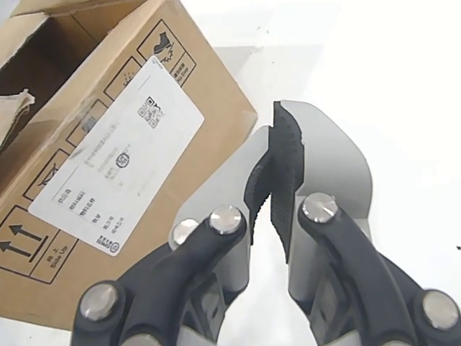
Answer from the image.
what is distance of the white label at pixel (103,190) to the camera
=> The white label at pixel (103,190) sits 23.6 cm from the camera.
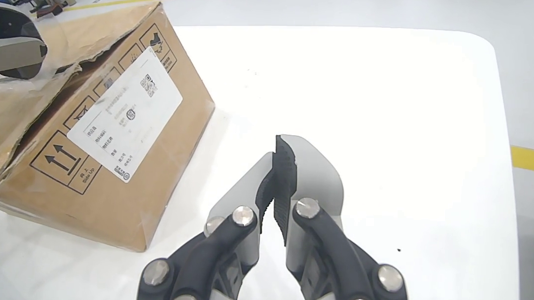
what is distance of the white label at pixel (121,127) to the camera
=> The white label at pixel (121,127) sits 23.2 cm from the camera.
